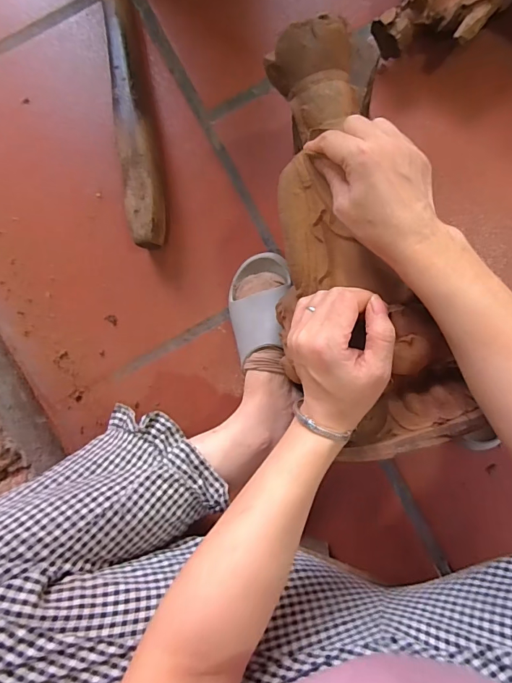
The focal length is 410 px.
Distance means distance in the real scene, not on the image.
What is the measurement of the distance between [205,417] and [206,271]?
0.664 feet

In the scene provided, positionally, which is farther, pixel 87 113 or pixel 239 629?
pixel 87 113

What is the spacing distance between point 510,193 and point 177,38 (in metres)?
0.533

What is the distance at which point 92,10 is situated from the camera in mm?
589

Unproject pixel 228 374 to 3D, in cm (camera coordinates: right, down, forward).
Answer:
(-3.5, 4.2, 57.3)

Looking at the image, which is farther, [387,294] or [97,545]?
[97,545]

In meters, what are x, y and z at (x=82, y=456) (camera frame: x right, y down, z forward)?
(-0.178, 0.115, 0.456)

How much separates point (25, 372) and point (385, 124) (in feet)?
1.876

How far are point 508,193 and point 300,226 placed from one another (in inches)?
14.14

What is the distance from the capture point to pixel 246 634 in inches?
12.63

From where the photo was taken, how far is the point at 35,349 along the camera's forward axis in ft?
2.024

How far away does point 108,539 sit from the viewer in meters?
0.396

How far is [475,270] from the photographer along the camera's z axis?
0.267 meters

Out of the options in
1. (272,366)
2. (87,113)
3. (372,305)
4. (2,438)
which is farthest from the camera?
(87,113)

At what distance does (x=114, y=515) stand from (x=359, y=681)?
0.773 feet

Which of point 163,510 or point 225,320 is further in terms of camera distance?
point 225,320

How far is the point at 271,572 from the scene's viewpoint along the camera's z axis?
0.327 metres

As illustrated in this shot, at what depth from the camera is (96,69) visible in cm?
59.8

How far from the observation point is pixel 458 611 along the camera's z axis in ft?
1.200

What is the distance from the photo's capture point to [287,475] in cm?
32.6

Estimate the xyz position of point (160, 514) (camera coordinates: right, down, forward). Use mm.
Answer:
(-89, 163, 422)

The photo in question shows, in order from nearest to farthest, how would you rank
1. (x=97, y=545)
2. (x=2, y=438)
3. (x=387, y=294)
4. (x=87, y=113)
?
(x=387, y=294), (x=97, y=545), (x=2, y=438), (x=87, y=113)

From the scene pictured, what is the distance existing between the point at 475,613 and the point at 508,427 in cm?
19.5
